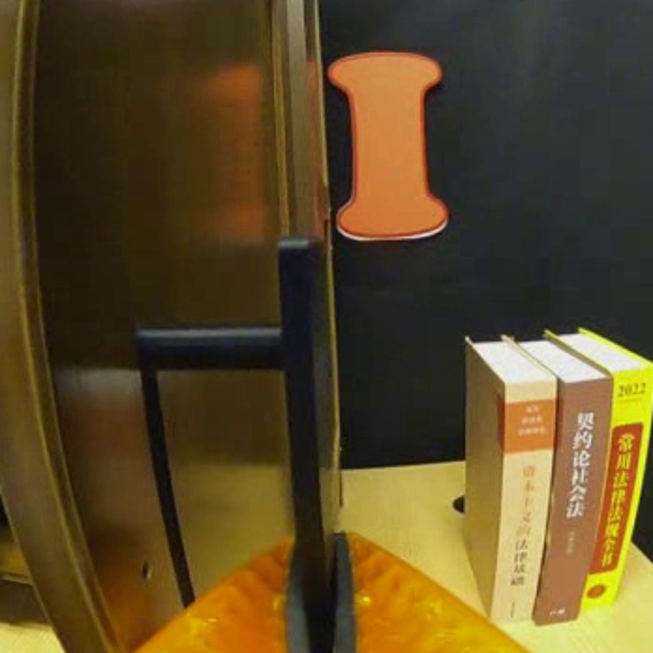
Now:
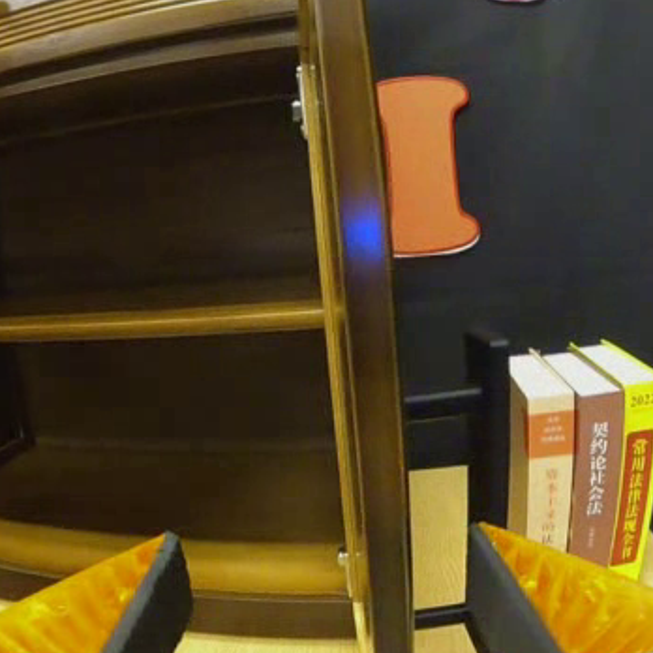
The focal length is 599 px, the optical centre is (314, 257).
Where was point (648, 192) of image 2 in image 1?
[625, 182]
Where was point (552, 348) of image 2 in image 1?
[527, 335]
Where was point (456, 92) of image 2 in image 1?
[429, 71]
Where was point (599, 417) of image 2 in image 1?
[584, 407]
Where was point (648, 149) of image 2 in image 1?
[626, 138]
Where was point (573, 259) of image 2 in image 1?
[544, 249]
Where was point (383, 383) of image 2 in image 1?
moved
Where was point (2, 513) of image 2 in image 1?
out of view
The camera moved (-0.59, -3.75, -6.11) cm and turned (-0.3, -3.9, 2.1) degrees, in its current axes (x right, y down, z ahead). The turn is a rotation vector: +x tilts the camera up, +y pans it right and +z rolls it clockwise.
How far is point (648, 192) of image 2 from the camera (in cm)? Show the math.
Same point in image 1: (625, 182)
Lens distortion: too large to triangulate
Estimated depth ≈ 91.6 cm
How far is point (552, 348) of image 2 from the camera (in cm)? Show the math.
Same point in image 1: (527, 335)
Lens distortion: too large to triangulate
Estimated depth ≈ 95.6 cm
